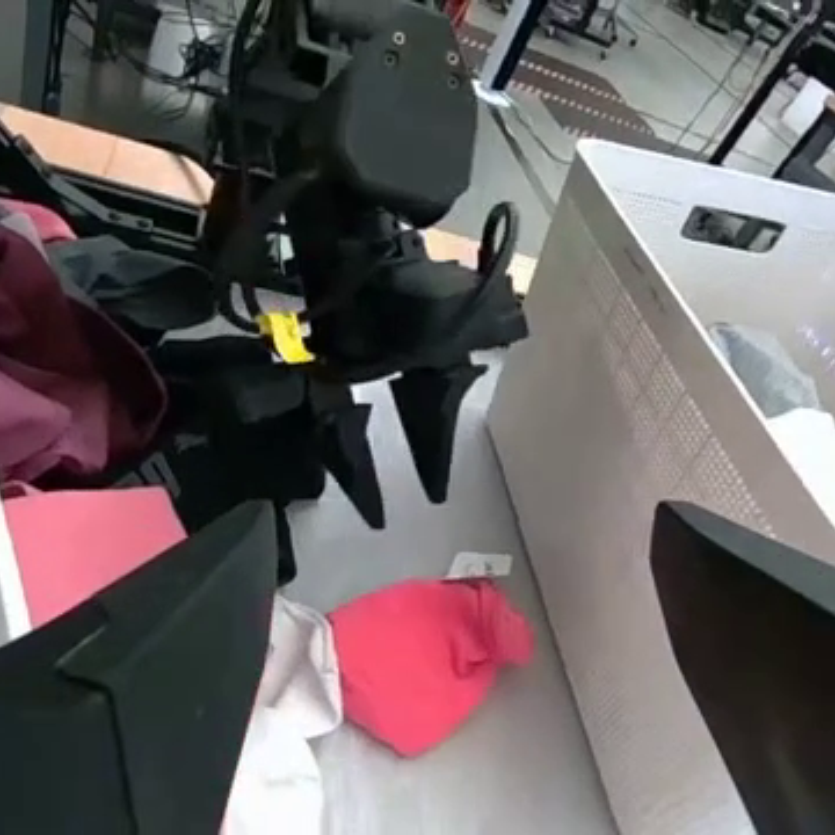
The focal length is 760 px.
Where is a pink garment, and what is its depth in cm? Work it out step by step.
Location: (427, 636)
Edge pixels: (371, 594), (471, 710)
Span in the image = sqrt((471 - 371)^2 + (710 - 594)^2) = 153 px
Real span ≈ 8.0 cm
Distance = focal length * real span / span in the image = 760 * 8.0 / 153 = 39.7 cm
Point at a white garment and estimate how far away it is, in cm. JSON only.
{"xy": [298, 699], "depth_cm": 36.4}
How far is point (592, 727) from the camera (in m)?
0.396
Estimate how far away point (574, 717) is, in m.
0.424
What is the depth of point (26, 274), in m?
0.326
